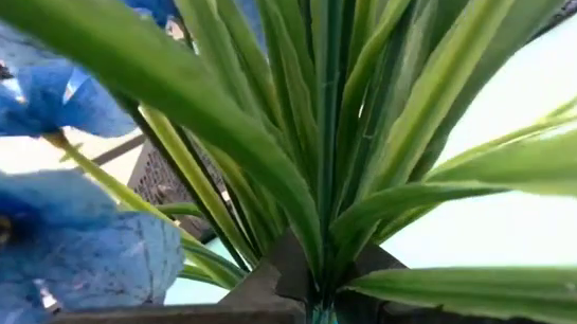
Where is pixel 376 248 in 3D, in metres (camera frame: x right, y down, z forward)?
(0.021, 0.021, 0.080)

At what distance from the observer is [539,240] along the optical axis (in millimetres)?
289

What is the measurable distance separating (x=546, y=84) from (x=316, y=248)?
19.02 inches

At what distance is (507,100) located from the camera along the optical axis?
414mm

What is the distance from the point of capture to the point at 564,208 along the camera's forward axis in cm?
30.9

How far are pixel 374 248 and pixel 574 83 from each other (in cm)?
49.5

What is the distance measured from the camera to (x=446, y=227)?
12.08 inches

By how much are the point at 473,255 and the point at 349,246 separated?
0.256 metres

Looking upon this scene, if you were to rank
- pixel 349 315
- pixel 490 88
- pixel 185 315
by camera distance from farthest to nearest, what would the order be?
pixel 490 88 > pixel 349 315 > pixel 185 315

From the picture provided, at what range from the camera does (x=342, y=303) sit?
0.078 meters

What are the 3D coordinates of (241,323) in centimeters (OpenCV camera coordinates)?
(-0.5, 1.6, 3.4)

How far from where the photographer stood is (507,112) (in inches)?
15.68

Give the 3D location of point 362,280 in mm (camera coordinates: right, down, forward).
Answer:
(14, 23, 66)

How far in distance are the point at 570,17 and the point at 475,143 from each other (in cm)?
33.6

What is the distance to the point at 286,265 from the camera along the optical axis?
7.2cm

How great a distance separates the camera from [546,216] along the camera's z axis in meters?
0.305

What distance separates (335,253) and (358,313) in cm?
1.8

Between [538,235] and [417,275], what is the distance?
0.301 meters

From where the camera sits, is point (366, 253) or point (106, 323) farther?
point (366, 253)

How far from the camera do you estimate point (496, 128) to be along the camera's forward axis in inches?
15.08

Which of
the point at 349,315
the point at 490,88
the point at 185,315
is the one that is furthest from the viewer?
the point at 490,88

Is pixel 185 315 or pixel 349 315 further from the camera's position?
pixel 349 315
